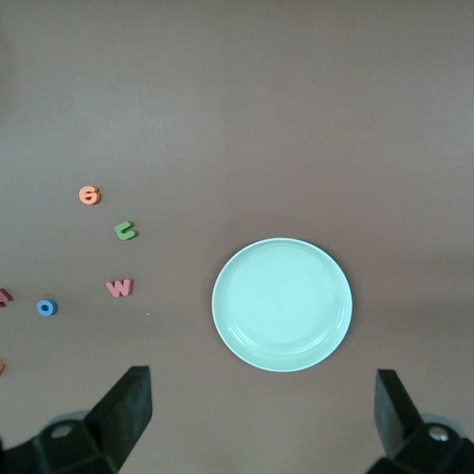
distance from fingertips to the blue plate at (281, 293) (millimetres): 392
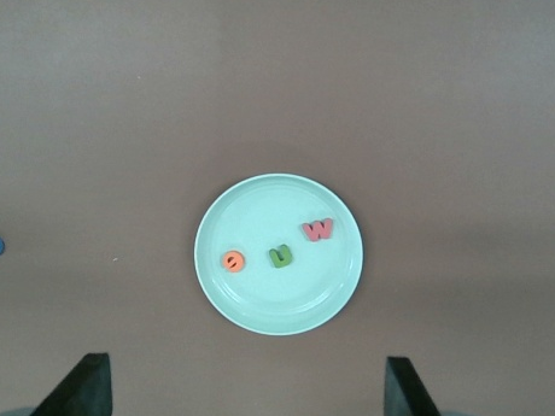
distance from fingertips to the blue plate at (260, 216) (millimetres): 397
